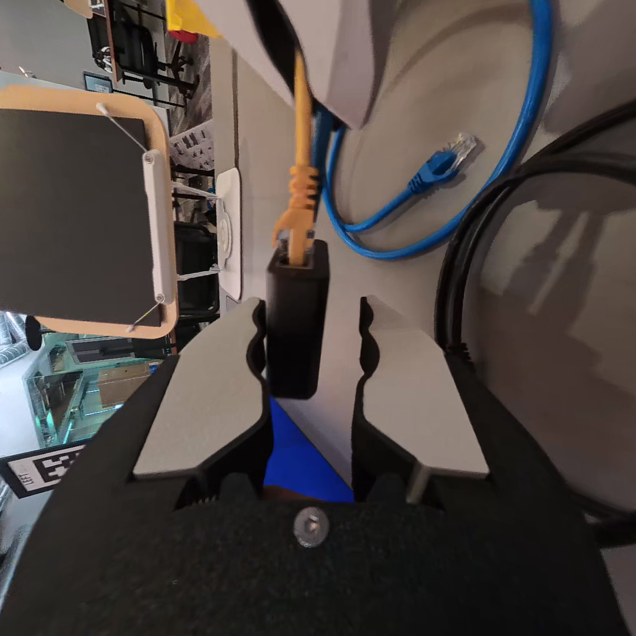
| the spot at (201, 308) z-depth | 185 cm. |
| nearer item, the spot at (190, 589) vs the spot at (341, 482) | The spot at (190, 589). |
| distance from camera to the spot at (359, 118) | 10 cm. |
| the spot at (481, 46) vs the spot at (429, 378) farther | The spot at (481, 46). |
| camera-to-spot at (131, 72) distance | 334 cm. |
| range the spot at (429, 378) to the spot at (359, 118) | 8 cm. |
